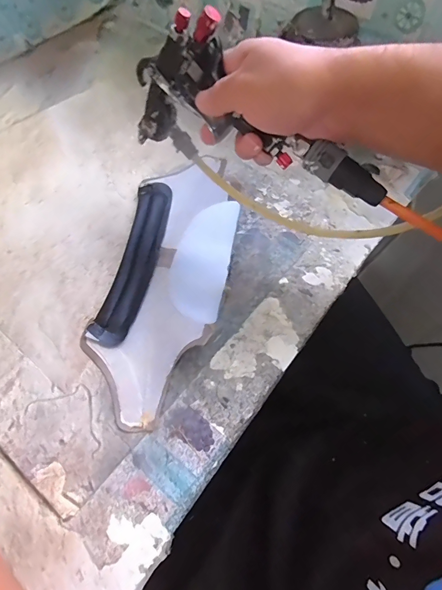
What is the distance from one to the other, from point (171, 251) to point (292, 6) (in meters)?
0.467

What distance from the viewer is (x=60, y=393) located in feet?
1.191

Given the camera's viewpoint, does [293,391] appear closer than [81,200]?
No

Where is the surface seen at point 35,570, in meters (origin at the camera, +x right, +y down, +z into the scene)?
(-0.152, 0.225, 0.292)

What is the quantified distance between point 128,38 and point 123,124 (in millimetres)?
285

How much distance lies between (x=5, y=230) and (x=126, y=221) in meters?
0.151

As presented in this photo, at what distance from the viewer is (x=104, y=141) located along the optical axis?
1.784ft

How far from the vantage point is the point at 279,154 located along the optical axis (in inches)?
12.40

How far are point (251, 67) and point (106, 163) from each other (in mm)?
325

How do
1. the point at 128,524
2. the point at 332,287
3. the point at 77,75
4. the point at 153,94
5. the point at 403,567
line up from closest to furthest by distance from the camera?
the point at 403,567
the point at 128,524
the point at 153,94
the point at 332,287
the point at 77,75

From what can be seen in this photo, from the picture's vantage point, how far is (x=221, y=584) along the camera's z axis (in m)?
0.379

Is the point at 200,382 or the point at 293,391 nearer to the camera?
the point at 200,382

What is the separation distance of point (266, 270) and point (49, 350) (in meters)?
0.259

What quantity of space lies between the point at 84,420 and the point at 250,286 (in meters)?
0.224

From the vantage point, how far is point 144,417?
1.133 feet

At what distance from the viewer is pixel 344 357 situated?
0.534 meters

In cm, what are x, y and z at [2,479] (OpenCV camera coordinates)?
(-20.0, 16.8, 32.5)

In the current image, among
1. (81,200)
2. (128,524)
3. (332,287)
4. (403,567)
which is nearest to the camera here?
(403,567)

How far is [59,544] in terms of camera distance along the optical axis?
0.302 meters

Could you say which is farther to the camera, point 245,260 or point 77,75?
point 77,75

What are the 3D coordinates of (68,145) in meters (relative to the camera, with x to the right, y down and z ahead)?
(-0.229, -0.224, 0.535)

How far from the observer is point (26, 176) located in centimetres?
49.9

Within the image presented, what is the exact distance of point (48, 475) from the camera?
0.322 metres
